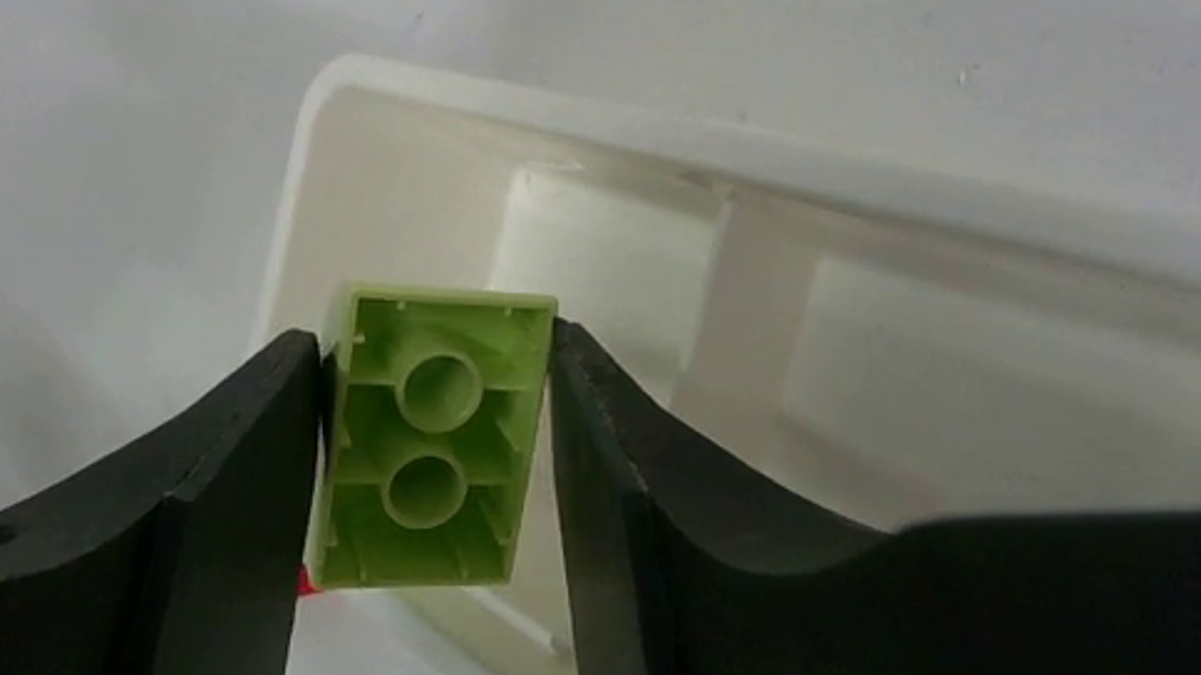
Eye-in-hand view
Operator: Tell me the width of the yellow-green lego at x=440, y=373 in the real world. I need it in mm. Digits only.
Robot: 32
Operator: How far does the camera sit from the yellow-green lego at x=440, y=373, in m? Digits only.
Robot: 0.150
